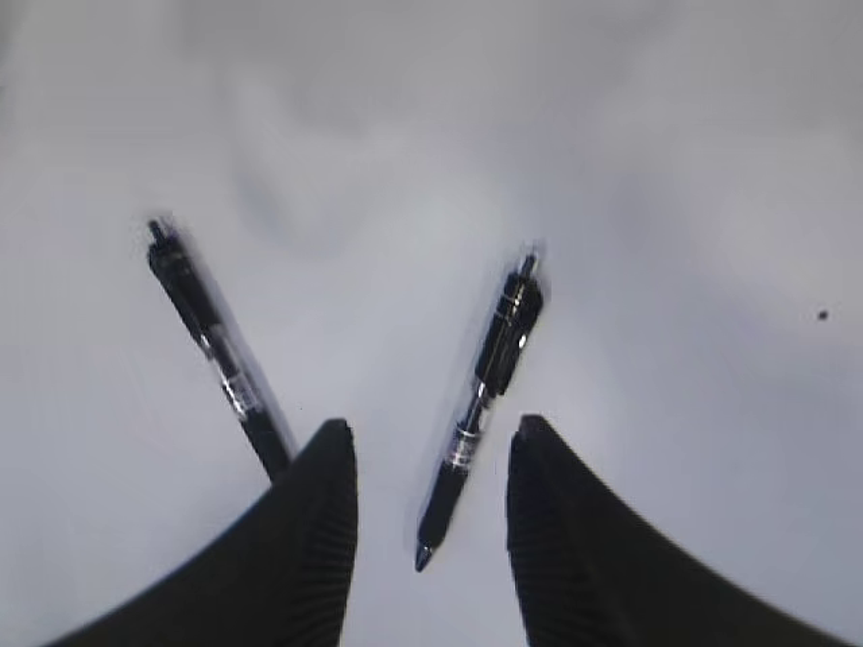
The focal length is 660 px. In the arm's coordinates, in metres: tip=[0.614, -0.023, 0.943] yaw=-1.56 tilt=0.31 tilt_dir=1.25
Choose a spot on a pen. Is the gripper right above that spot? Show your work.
Pen: pixel (519, 303)
Where the gripper would land: (527, 251)
Gap right in the picture ≈ -0.001 m
Gap up in the picture ≈ -0.017 m
Picture right, in the arm's axes = (cos(yaw), sin(yaw)) = (cos(-1.56), sin(-1.56)) = (0.011, -1.000)
Picture up, in the arm's axes = (-sin(yaw), cos(yaw)) = (1.000, 0.011)
Move = gap right · picture right + gap up · picture up = -0.001 · (0.011, -1.000) + (-0.017) · (1.000, 0.011) = (-0.017, 0.001) m
New position = tip + move = (0.614, -0.023) + (-0.017, 0.001) = (0.597, -0.022) m
Distance to move = √((-0.017)² + 0.001²) = 0.017 m
Lined up (within 0.02 m)? 0.017 < 0.02, so yes
